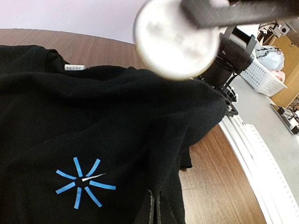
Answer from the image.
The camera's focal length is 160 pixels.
How far back from the lens is the clothing @ <121, 116>? A rough figure will do.
166 mm

Looking at the gripper, is the clothing @ <121, 116> off to its left or its right?
left

Teleop check: in the wrist view, should I jog up or down to line up with the clothing @ <121, 116>, and how far? A rough figure will do.
18 mm up

